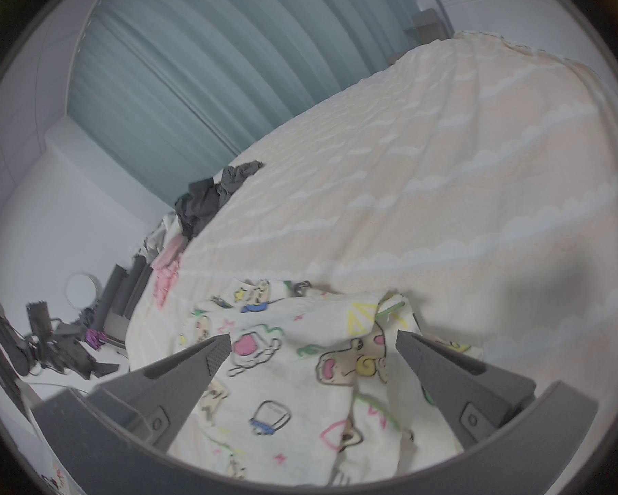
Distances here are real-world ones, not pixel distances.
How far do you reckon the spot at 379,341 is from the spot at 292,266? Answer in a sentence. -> The estimated distance from the spot at 292,266 to the spot at 379,341 is 0.137 metres.
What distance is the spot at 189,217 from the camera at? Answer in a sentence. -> Looking through the camera, the spot at 189,217 is about 0.582 metres away.
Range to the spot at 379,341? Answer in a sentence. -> From the lens, the spot at 379,341 is about 0.106 metres away.
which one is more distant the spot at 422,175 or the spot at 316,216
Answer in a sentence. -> Between the spot at 316,216 and the spot at 422,175, the one that lies farther from the camera is the spot at 316,216.
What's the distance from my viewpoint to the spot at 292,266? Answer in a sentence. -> The camera is separated from the spot at 292,266 by 0.218 metres.
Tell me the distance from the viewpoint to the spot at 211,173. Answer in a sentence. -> From where the picture was taken, the spot at 211,173 is about 1.633 metres away.
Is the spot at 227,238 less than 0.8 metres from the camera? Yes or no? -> Yes
